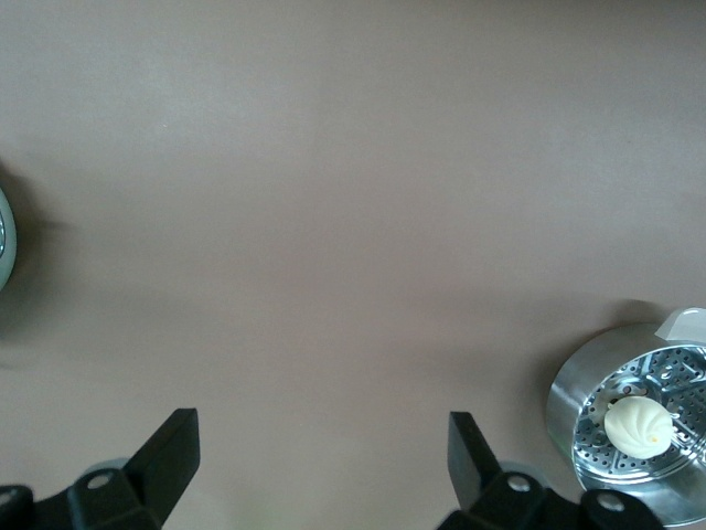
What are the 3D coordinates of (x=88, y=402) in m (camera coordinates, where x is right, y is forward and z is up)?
(-0.372, 0.590, -0.189)

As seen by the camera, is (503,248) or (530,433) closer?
(503,248)

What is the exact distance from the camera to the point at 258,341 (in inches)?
22.28

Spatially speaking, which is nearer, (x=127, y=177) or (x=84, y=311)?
(x=127, y=177)

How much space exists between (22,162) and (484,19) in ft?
1.914

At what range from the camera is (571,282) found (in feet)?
1.778

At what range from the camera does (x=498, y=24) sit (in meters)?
0.484

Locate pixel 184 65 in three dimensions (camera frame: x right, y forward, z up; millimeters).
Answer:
(-201, 499, 237)

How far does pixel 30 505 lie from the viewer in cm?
10.4

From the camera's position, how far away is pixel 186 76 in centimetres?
50.1

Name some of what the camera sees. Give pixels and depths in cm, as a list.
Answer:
- white bun [637,423]: 53.3 cm

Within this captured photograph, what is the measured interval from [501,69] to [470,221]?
7.06 inches

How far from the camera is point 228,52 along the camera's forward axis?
49.5cm

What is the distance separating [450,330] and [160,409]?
41.3cm

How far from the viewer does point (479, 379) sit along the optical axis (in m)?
0.570

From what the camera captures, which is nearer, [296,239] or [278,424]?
[296,239]

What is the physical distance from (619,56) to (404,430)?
1.751 feet

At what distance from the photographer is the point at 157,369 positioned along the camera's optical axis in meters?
0.577
